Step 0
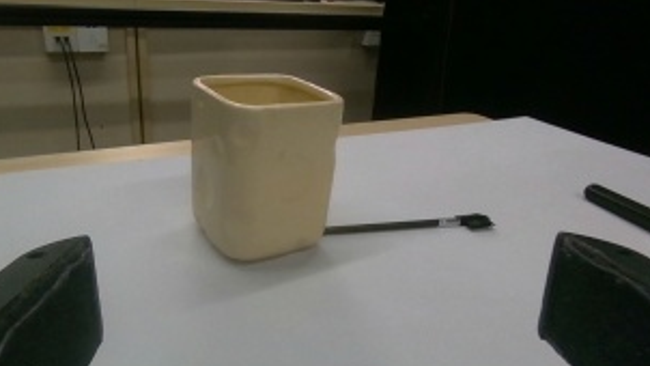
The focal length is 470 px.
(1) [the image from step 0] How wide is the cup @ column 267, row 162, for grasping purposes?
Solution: 3.8 inches
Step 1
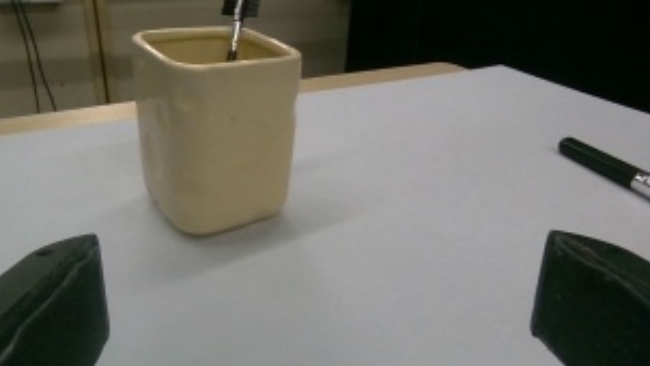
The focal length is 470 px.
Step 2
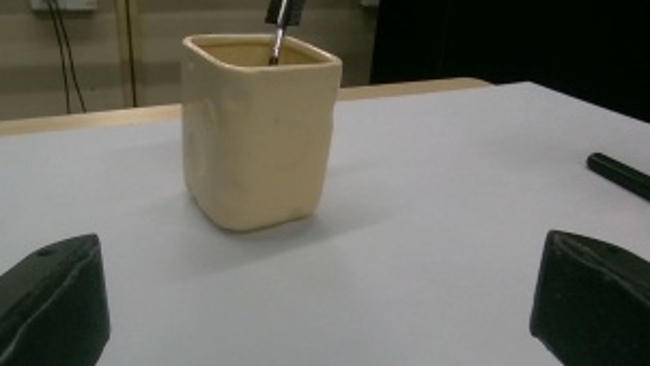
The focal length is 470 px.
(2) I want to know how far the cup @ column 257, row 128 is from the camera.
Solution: 10.4 inches
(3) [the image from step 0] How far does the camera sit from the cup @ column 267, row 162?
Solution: 11.0 inches
